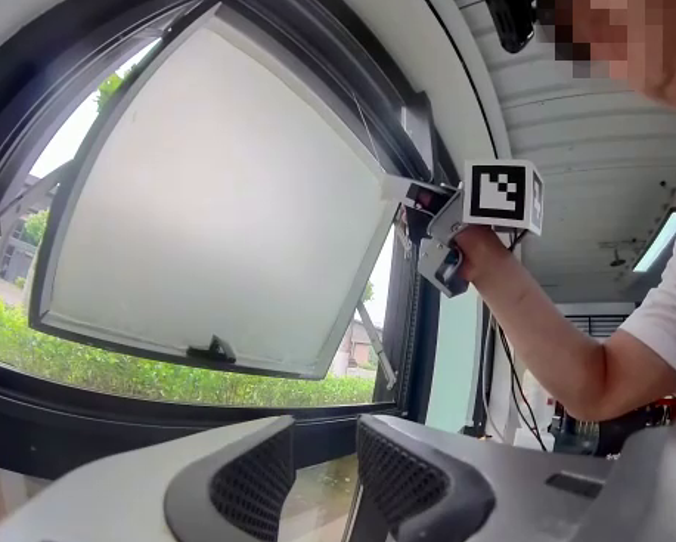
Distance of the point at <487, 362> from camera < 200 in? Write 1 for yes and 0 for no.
1
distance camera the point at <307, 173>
23.7 in.
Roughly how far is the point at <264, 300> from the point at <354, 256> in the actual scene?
13.6 in.
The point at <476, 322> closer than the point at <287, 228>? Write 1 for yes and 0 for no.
0
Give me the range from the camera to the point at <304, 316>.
26.5 in.
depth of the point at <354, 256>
30.3 in.
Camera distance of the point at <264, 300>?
22.7 in.
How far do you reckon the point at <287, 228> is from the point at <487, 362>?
113.4 in.
